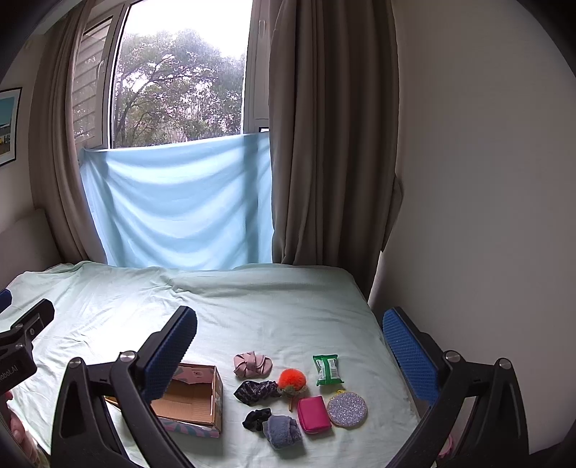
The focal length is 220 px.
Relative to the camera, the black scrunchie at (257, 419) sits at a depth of 40.7 centimeters.
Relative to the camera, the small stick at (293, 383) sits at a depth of 48.0 centimeters.
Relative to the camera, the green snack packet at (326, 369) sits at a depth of 53.2 centimeters.
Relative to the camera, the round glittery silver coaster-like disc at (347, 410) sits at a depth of 43.0 centimeters.
